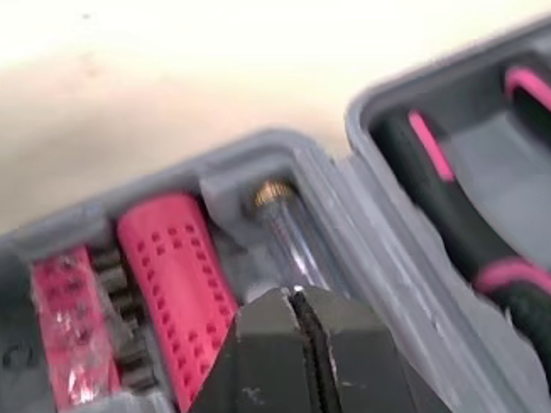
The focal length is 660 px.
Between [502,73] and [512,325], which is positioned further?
[502,73]

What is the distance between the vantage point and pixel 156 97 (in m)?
0.23

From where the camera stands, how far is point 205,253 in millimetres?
170

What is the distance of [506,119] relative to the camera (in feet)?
0.64

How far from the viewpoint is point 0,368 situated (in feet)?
0.55

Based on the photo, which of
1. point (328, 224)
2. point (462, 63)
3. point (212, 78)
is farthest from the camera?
point (212, 78)

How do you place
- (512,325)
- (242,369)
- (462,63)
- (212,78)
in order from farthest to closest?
(212,78) → (462,63) → (512,325) → (242,369)

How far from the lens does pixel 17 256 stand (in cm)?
17.6

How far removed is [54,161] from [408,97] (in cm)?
11.6

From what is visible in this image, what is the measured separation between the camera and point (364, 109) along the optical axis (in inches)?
7.35

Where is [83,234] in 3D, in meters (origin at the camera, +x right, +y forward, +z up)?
(-0.053, 0.179, -0.008)

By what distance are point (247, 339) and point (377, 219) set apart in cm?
9.7

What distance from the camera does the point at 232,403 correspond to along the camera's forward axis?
6.4cm

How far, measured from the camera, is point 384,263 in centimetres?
15.8

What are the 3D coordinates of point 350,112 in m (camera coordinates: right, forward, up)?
(0.020, 0.187, 0.025)

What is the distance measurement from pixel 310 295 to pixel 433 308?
0.07 meters

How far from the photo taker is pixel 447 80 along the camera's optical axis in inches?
7.56

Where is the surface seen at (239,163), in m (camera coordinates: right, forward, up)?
(-0.010, 0.184, 0.012)

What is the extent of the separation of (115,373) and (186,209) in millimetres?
49

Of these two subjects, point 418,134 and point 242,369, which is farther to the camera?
point 418,134

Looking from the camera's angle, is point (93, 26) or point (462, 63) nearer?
point (462, 63)

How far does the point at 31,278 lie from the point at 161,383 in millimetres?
47

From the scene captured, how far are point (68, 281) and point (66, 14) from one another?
0.14 meters
